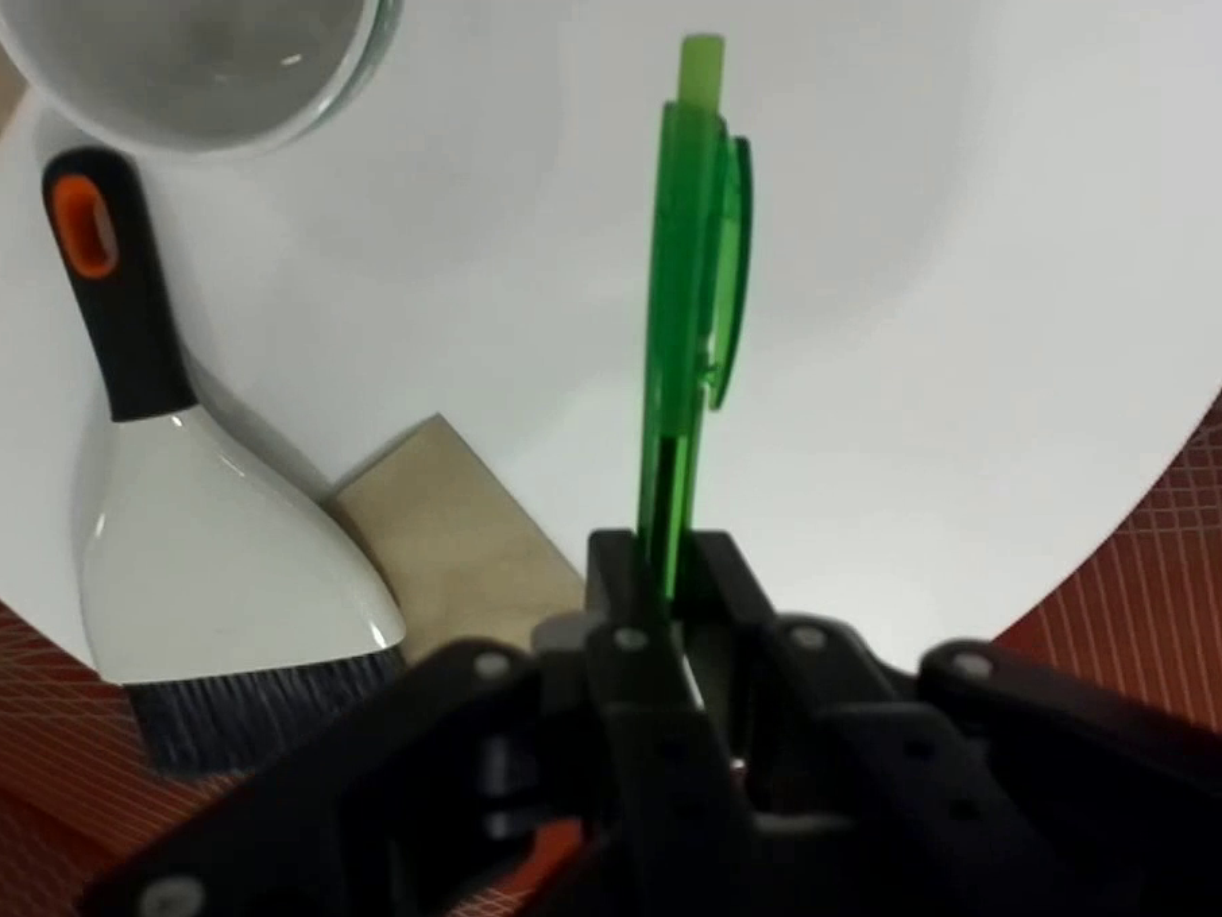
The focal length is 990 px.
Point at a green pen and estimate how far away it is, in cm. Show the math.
Pixel: (702, 224)
Endpoints: (647, 322), (739, 328)
Apparent span = sqrt((739 - 647)^2 + (328 - 322)^2) = 92 px
Real span ≈ 1.4 cm
Depth = focal length * real span / apparent span = 990 * 1.4 / 92 = 15.1 cm
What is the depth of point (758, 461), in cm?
40.7
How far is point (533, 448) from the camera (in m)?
0.413
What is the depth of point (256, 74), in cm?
35.4
